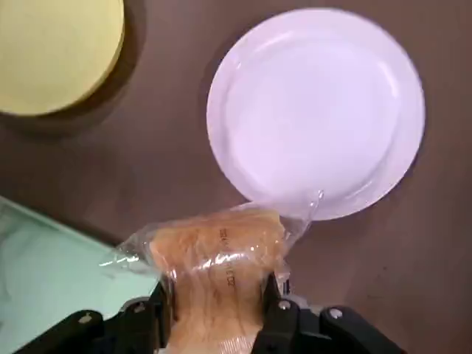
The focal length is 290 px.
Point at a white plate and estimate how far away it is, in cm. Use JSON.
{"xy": [315, 108], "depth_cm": 26.5}
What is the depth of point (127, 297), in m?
0.270
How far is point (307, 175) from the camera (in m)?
0.263
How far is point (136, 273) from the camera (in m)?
0.266
